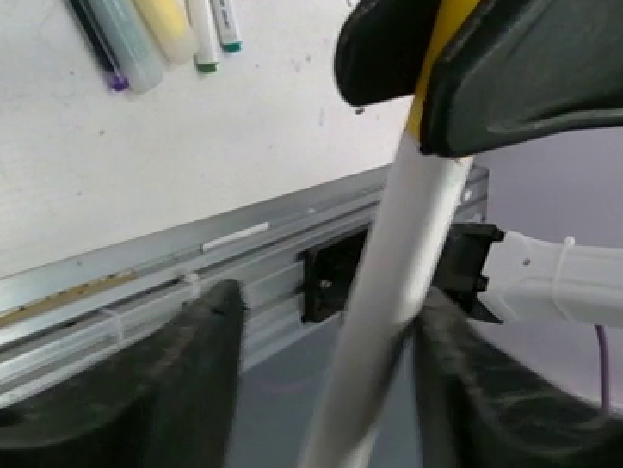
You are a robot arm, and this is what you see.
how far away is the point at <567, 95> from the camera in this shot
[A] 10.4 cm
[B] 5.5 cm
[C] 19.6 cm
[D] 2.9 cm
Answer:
A
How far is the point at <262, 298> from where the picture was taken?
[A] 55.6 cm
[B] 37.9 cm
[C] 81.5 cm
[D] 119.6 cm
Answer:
A
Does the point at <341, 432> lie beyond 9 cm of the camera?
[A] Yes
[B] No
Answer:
A
